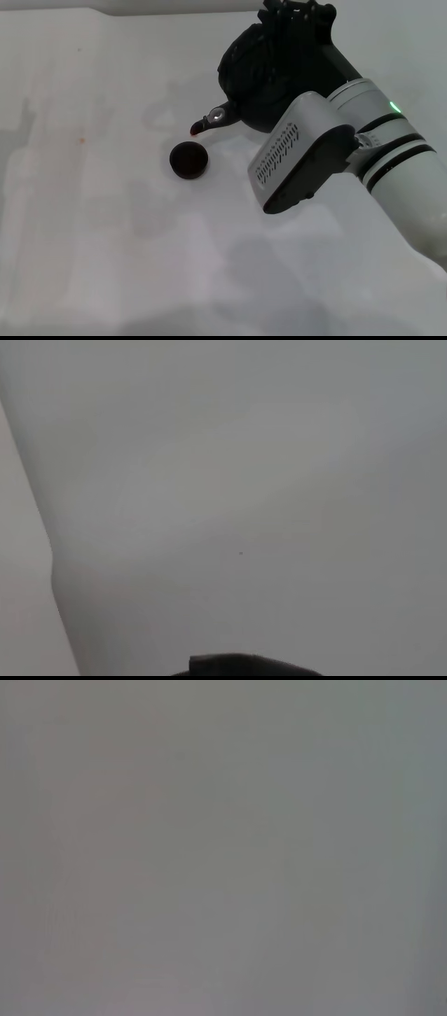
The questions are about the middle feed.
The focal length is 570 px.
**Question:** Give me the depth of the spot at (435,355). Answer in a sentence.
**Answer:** The distance from the camera to the spot at (435,355) is 49.9 cm.

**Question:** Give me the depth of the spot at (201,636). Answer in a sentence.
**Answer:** The distance from the camera to the spot at (201,636) is 48.6 cm.

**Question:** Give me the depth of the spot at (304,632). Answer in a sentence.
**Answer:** The distance from the camera to the spot at (304,632) is 46.0 cm.

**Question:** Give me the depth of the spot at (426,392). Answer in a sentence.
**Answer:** The distance from the camera to the spot at (426,392) is 49.1 cm.

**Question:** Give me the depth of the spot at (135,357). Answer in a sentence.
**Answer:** The distance from the camera to the spot at (135,357) is 60.0 cm.

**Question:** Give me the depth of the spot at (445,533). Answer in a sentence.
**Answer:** The distance from the camera to the spot at (445,533) is 44.9 cm.

